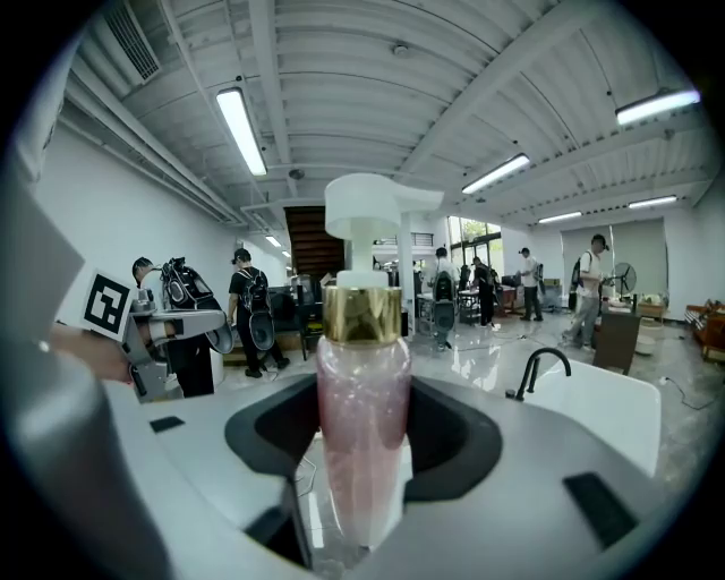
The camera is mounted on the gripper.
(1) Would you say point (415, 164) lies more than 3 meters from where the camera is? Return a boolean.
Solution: False
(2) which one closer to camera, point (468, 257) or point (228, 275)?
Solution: point (228, 275)
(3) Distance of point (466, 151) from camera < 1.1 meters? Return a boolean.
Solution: False
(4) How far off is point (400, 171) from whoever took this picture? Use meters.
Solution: 2.17
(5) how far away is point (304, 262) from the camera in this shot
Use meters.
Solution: 4.29
